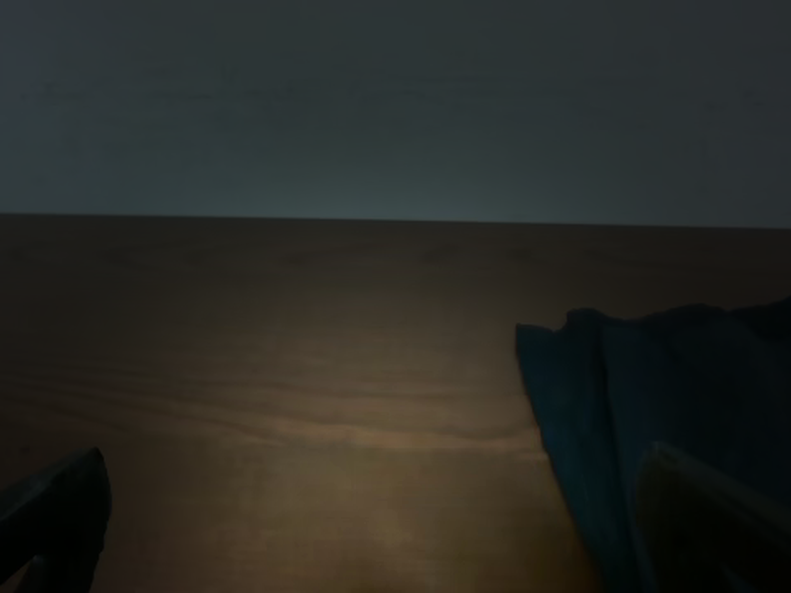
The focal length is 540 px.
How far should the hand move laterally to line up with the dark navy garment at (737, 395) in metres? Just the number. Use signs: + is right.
0.228

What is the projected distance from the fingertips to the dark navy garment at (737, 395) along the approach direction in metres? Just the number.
0.203

